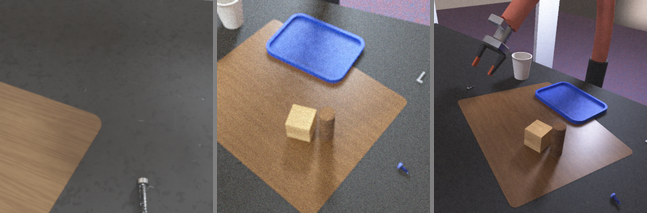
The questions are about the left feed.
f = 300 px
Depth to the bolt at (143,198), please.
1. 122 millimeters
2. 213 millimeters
2. 213 millimeters
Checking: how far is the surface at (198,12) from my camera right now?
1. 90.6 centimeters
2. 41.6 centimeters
2. 41.6 centimeters
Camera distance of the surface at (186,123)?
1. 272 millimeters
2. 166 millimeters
1. 272 millimeters
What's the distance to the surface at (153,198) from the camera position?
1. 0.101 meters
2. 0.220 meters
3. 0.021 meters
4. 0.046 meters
2. 0.220 meters
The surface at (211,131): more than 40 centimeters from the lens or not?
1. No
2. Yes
1. No
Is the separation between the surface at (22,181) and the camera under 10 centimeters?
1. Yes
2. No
2. No
